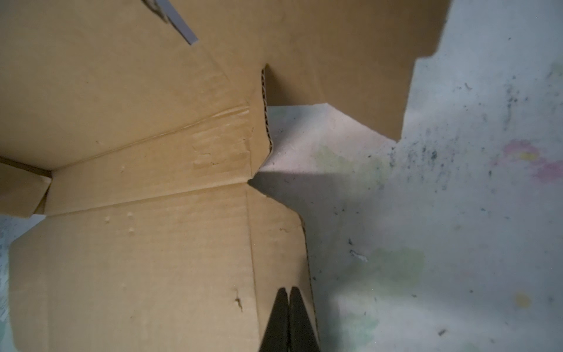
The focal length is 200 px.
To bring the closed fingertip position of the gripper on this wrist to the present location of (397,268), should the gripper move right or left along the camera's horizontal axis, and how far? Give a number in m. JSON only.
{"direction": "right", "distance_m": 0.070}

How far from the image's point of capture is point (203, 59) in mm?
108

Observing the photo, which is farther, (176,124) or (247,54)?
(176,124)

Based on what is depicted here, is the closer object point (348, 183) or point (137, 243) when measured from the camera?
point (348, 183)

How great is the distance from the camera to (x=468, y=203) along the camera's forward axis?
0.115 metres

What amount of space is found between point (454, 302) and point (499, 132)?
3.74 inches

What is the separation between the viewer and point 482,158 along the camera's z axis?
0.376 feet

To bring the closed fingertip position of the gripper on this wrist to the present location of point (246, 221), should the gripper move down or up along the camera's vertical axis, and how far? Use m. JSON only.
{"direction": "up", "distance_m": 0.024}

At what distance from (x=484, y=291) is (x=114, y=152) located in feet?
1.011

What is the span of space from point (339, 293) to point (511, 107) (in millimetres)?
145

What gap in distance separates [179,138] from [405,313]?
20.3cm

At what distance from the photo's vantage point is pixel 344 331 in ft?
0.426

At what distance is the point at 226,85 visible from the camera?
0.128 meters

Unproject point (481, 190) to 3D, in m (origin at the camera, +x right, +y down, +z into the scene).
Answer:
(0.112, 0.003, 0.114)

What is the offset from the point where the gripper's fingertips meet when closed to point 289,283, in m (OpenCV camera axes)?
(0.003, 0.014, 0.042)

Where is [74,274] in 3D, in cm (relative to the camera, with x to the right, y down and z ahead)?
(-22.2, 8.8, 20.7)

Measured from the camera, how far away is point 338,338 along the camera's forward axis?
0.131 m

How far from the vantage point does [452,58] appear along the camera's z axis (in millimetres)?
122

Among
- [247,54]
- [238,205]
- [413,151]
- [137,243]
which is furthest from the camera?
[137,243]

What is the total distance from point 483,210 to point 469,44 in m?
0.093

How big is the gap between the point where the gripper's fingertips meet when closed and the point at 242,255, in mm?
61

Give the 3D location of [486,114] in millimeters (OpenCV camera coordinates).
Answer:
(116, -38, 115)

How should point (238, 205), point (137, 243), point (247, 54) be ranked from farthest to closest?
point (137, 243) > point (238, 205) > point (247, 54)

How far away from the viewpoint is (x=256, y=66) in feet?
0.369

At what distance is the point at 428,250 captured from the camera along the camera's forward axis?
0.392ft

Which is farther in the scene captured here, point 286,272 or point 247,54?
point 286,272

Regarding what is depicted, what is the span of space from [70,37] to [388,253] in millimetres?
201
